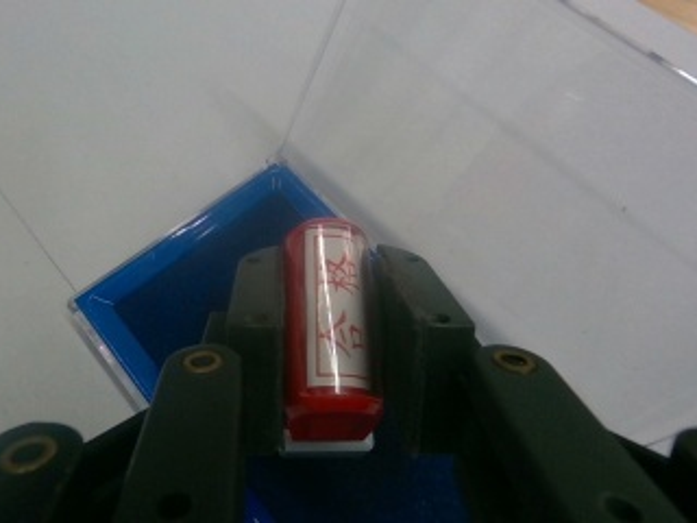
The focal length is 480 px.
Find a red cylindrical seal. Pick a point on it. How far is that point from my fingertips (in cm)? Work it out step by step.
Where the fingertips would meet: at (324, 288), depth ≈ 11.2 cm
Red cylindrical seal: at (334, 406), depth ≈ 8.4 cm
Forward = object depth - fingertip depth = 8.4 - 11.2 = -2.8 cm
Right of the fingertips ≈ 0.0 cm
Down from the fingertips ≈ 1.9 cm
Distance = √(forward² + right² + down²) = √((-2.8)² + 0.0² + 1.9²) = 3.4 cm
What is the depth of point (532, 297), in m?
0.167
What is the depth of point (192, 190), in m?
0.181
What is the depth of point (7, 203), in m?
0.175
